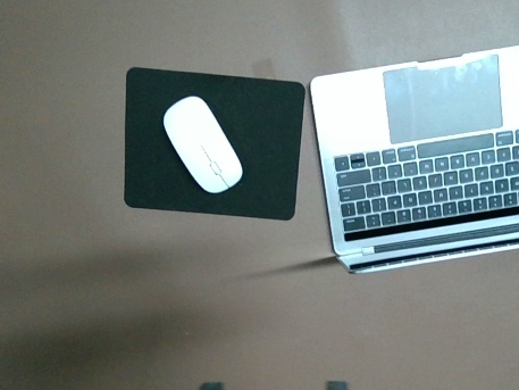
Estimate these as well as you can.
Input: Give an estimate of the overall length of the mouse.
Output: About 4.4 in
Input: Could you tell me the width of the mouse?
Output: About 2.2 in
Input: Compute the depth of the mouse in camera coordinates.
Output: About 19.5 in
Input: What depth does the camera see the laptop at?
Output: About 20.5 in
